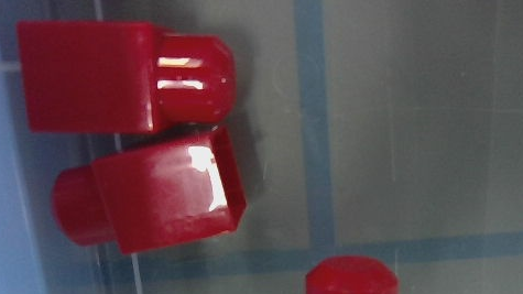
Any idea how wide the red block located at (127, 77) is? 1.2 inches
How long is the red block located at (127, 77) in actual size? 2.3 inches
